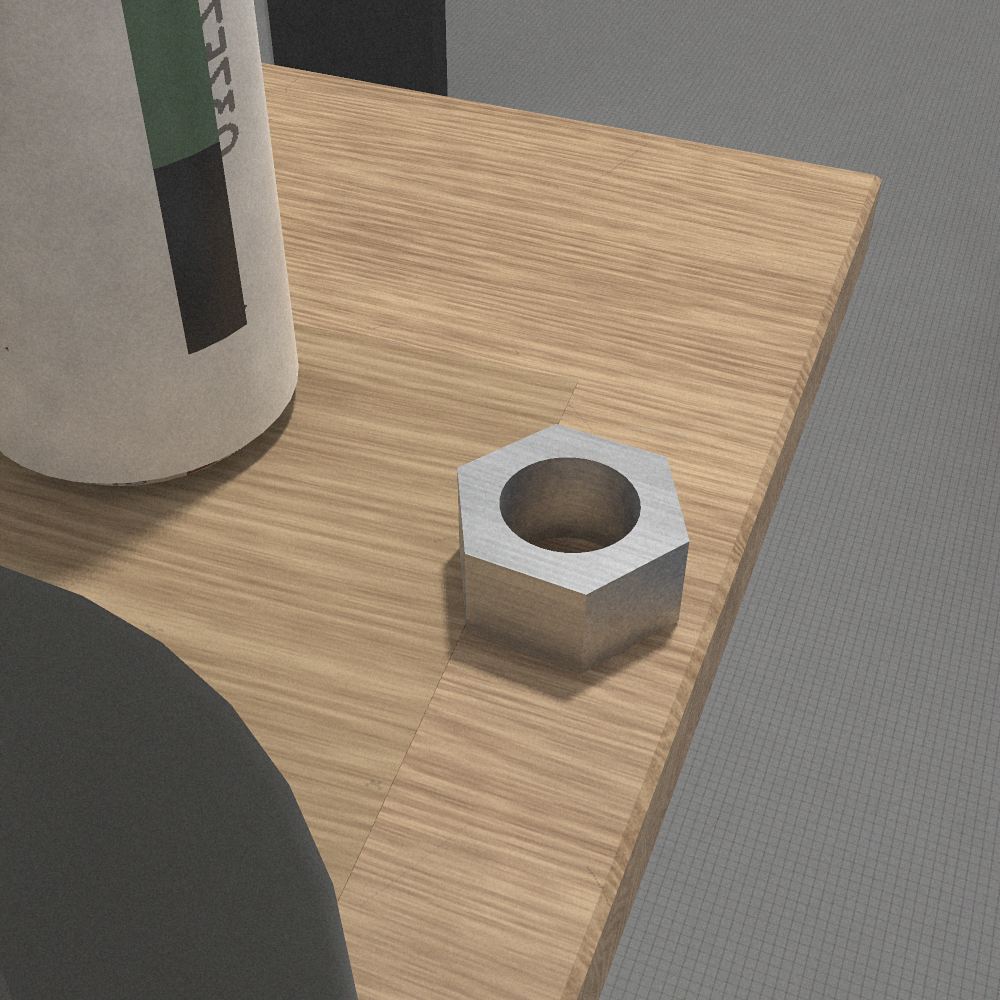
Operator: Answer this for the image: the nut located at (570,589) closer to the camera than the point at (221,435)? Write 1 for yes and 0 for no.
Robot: 1
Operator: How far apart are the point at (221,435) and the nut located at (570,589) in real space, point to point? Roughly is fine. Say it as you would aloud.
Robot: Eighty-four millimetres
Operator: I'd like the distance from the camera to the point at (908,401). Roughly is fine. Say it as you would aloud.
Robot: One thousand eight hundred seventeen millimetres
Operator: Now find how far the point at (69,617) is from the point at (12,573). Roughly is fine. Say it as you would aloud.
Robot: Fifteen millimetres
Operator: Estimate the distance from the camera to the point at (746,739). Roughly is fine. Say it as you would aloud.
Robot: One thousand three hundred ninety-seven millimetres
